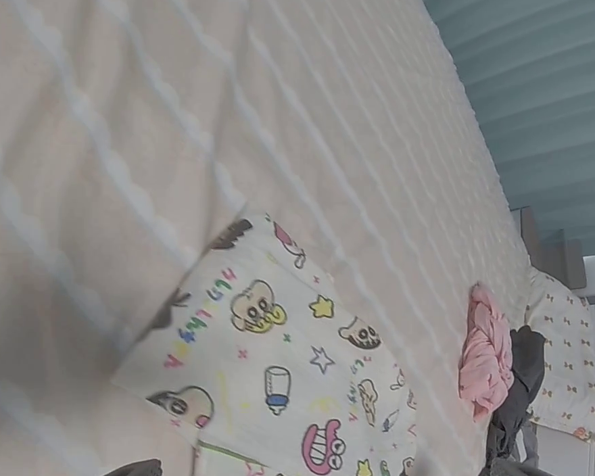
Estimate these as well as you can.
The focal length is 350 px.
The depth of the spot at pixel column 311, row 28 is 46.8 centimeters.
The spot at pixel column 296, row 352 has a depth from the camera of 27.1 centimeters.
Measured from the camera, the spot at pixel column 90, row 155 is 22.5 centimeters away.
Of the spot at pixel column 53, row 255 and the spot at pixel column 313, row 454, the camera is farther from the spot at pixel column 313, row 454.
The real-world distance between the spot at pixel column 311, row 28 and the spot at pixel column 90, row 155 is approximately 37.6 centimeters.
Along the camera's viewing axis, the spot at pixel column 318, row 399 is 26.4 centimeters out.
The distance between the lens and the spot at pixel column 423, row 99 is 74.8 centimeters.
